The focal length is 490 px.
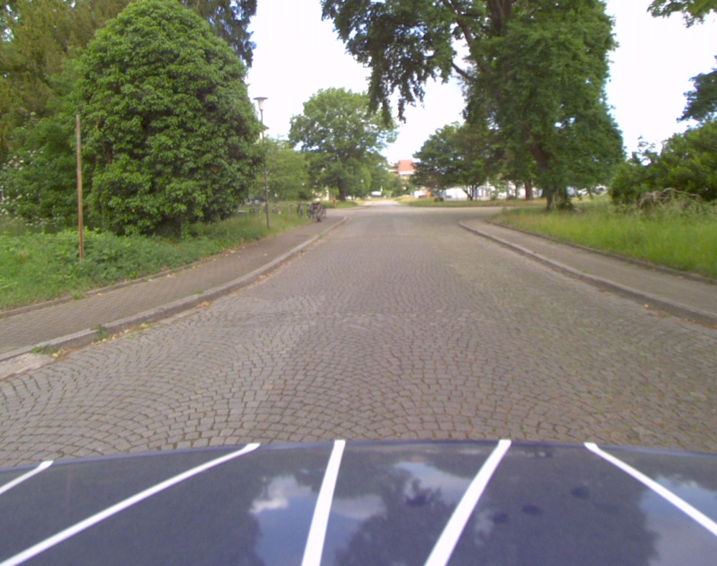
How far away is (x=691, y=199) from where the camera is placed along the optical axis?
16.7 metres

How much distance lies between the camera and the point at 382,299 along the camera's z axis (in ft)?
26.1

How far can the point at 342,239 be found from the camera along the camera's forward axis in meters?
18.9

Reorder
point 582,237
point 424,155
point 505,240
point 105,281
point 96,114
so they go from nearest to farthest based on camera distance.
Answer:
point 105,281 < point 96,114 < point 582,237 < point 505,240 < point 424,155

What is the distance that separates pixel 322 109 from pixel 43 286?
64516 millimetres

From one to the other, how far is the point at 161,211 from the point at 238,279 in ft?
12.6

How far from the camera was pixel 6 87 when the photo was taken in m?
17.6

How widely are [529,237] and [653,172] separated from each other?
221 inches

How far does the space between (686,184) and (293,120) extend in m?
61.7

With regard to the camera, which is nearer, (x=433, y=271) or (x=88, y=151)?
(x=433, y=271)

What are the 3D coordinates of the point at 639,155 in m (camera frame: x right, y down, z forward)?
(10.55, -4.83, 18.22)

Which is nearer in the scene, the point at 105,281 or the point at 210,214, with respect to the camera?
the point at 105,281

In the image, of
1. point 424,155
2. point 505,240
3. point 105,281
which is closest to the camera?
point 105,281

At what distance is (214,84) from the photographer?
38.5ft

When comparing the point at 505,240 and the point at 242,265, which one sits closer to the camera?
the point at 242,265

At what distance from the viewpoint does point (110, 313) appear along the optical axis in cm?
730

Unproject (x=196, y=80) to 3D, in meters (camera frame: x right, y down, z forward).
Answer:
(-4.14, -5.12, 11.60)

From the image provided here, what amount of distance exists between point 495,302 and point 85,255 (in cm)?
741

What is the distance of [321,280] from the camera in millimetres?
9955

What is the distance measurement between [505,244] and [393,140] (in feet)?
193

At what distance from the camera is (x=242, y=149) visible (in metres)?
13.0

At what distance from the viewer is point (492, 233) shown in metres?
19.0

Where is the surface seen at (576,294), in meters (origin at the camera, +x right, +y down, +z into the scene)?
(3.64, 0.14, 8.51)
